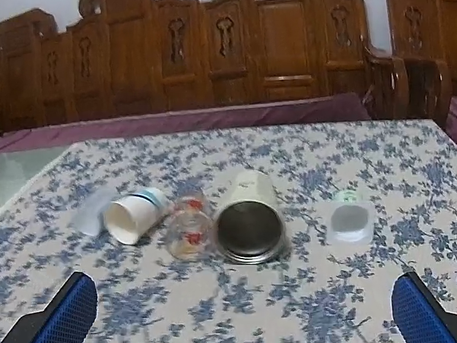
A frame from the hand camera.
What's the grasp width for the small cup at (132, 216)? Use mm. A rough figure will do. Reply in plain English.
Answer: Measured across, the small cup at (132, 216) comes to 62 mm.
Sanity check: how long is the small cup at (132, 216) really? Use mm. A rough figure will do. Reply in plain English.
Answer: The estimated length of the small cup at (132, 216) is 104 mm.
